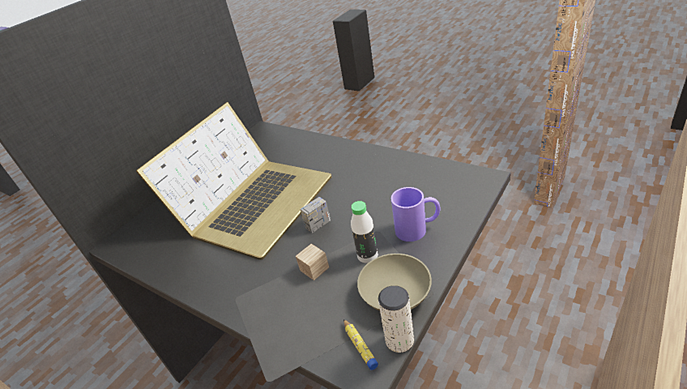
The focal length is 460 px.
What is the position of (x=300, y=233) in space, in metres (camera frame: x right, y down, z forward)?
(-0.106, 0.098, 1.142)

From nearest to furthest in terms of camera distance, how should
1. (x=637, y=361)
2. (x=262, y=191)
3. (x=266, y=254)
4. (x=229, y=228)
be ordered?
1. (x=637, y=361)
2. (x=266, y=254)
3. (x=229, y=228)
4. (x=262, y=191)

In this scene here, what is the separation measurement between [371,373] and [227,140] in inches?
30.76

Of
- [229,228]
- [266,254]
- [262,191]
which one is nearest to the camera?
[266,254]

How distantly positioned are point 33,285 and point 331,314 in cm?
188.8

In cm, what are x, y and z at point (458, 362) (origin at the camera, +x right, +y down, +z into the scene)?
(38.2, 55.6, 151.1)

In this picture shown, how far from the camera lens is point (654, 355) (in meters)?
0.502

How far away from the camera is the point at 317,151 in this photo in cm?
142.6

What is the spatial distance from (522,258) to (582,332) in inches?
14.39

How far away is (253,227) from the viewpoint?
1172 mm

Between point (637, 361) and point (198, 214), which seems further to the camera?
point (198, 214)

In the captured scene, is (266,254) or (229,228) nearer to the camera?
(266,254)

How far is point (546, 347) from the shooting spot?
1.504m

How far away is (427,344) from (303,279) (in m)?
0.752

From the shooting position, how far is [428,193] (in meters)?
1.185

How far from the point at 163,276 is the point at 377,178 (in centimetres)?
60.5

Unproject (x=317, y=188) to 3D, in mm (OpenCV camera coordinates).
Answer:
(-73, -17, 1258)

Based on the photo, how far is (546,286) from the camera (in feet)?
5.536

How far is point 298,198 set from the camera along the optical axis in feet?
4.051

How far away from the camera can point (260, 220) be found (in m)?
1.188

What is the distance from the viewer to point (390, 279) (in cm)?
97.5

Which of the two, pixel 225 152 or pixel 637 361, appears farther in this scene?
pixel 225 152

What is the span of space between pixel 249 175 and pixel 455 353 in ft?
2.960
